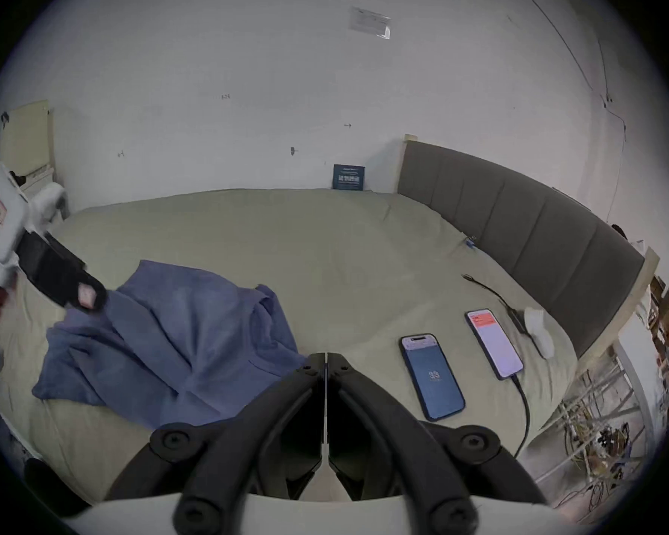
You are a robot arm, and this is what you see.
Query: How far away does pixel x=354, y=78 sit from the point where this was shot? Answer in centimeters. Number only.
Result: 78.1
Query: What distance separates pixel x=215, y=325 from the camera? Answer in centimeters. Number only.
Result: 28.6
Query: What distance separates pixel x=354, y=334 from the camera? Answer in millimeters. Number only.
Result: 341
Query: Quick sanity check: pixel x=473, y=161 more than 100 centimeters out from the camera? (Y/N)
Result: N
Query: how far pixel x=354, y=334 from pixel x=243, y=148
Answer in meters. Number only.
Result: 0.986
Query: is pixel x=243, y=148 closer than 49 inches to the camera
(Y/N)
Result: Y
